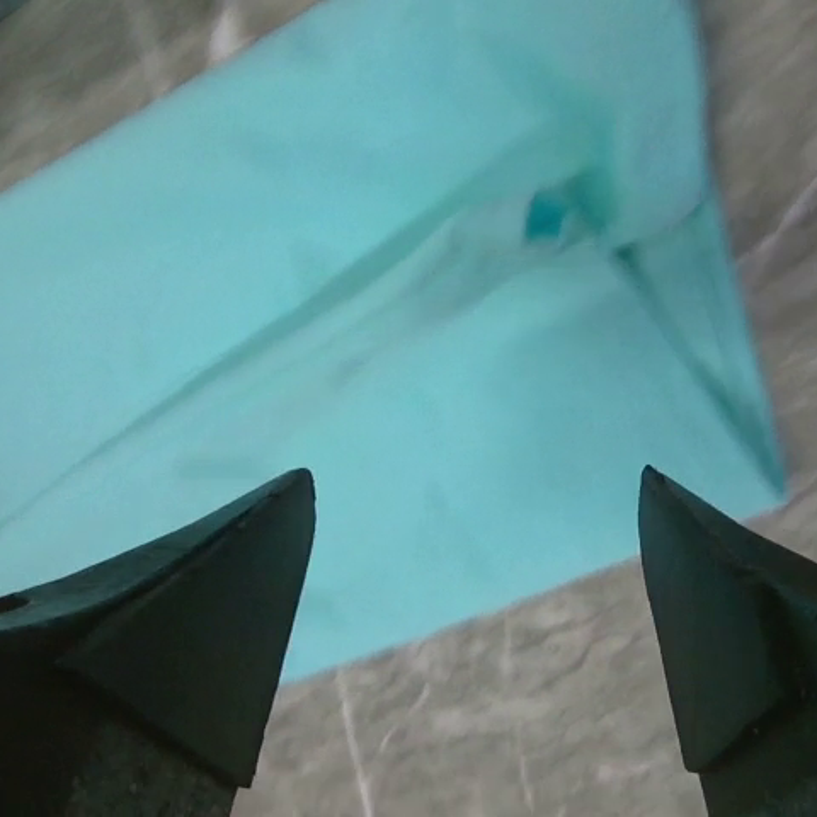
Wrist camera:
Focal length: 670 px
1. fingertips to the teal cloth near 405,256 under 7 cm?
Nope
